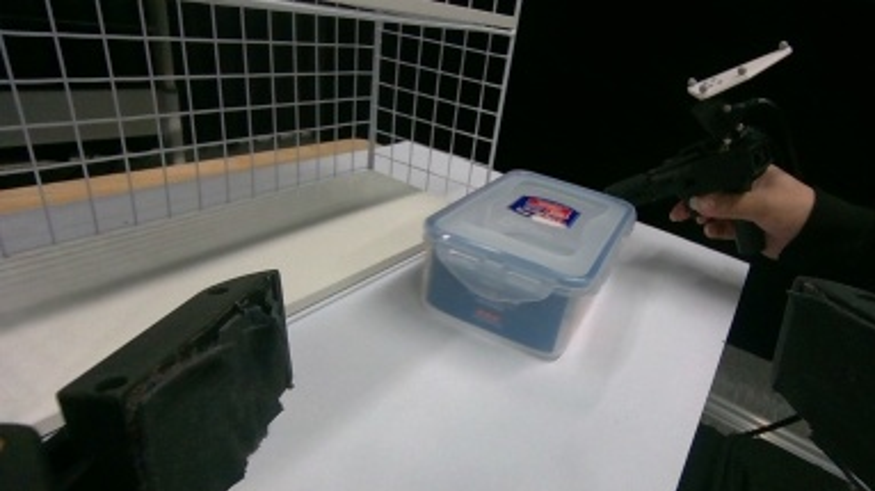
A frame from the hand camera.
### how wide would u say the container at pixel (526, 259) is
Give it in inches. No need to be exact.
About 5 in, judging by the image.

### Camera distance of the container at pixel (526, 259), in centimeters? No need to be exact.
32 cm from the camera.

